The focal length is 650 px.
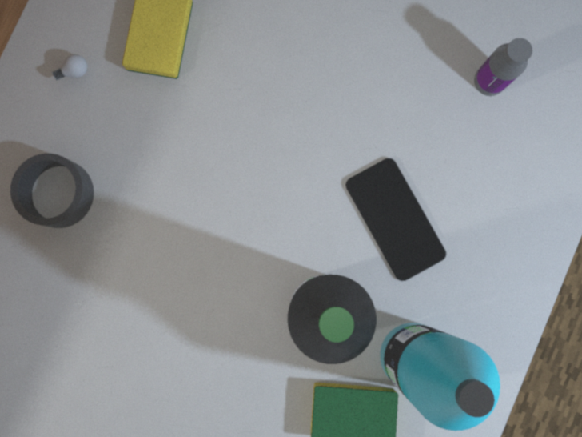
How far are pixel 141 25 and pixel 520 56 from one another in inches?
19.42

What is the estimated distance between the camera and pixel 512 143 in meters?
0.895

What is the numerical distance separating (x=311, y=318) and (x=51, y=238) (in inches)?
17.81

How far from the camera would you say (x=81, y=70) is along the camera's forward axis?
2.909ft

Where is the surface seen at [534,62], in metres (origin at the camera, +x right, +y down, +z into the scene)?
(0.336, -0.215, 0.905)

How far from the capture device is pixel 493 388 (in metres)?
0.612

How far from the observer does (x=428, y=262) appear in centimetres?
87.3

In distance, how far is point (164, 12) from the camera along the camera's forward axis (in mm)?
890

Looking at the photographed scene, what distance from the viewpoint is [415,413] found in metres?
0.864

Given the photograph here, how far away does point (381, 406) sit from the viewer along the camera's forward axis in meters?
0.831

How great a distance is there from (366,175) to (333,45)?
190mm

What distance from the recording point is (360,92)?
2.964ft

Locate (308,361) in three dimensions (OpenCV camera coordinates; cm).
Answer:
(2.4, 19.0, 87.1)

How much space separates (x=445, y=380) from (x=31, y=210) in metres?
0.578
